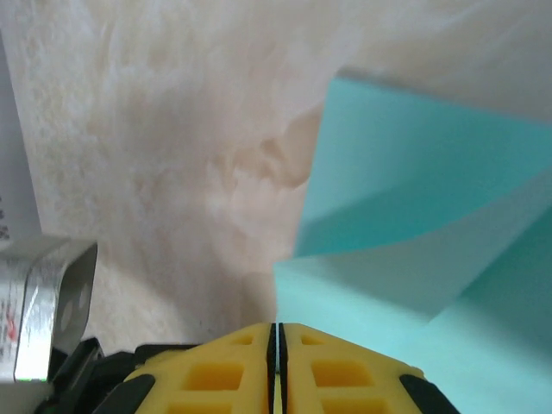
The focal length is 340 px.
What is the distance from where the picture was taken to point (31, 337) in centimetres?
11.0

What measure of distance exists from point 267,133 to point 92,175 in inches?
8.86

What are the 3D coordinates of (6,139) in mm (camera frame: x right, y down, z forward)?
(-398, -105, 495)

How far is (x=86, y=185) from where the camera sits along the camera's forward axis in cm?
31.5

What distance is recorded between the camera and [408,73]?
96mm

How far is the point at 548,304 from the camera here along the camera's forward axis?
0.271ft

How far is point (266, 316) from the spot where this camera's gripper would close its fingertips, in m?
0.070

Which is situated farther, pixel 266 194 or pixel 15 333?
pixel 266 194

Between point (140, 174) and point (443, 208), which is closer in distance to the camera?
point (443, 208)

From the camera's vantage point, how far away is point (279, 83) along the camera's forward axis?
0.130 meters

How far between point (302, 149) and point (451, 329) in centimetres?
7.7

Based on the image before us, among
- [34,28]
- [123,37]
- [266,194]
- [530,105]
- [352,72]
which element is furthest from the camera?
[34,28]

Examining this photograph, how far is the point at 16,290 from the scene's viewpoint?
10.8 centimetres

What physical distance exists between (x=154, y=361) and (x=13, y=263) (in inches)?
2.88

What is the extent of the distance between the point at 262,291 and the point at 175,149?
9.4 centimetres

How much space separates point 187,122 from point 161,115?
1.08 inches

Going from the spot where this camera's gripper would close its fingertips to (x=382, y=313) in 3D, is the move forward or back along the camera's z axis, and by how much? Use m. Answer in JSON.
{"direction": "forward", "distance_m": 0.020}

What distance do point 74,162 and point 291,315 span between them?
0.948ft

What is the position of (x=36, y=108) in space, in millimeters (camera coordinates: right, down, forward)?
(-282, -121, 395)

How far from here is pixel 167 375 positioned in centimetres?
6.3

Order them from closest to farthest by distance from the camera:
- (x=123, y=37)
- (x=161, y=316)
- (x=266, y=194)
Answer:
(x=266, y=194) < (x=123, y=37) < (x=161, y=316)

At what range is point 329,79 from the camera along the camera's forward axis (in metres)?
0.114

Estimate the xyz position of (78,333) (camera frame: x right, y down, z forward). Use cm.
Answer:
(-8.2, 5.1, 13.9)

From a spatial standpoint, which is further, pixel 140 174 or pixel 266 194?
pixel 140 174

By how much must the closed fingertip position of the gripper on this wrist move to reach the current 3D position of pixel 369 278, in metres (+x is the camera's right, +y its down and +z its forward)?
(0.031, -0.013, 0.021)

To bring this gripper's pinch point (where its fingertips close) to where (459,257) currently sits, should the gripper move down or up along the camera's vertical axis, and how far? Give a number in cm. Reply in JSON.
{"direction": "up", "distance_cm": 2.2}

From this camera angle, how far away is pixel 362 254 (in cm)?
11.5
